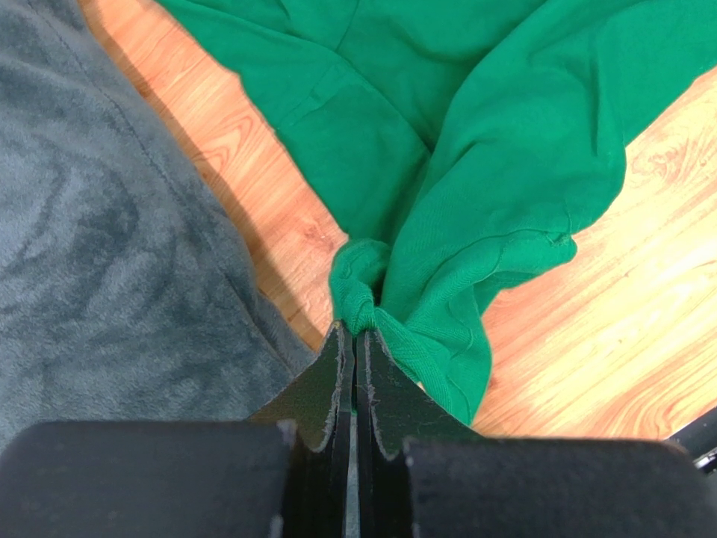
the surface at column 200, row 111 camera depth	369 millimeters
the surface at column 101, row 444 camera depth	32 millimeters
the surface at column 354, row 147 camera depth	351 millimeters
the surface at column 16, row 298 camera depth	250 millimeters
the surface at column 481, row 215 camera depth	298 millimeters
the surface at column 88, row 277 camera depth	264 millimeters
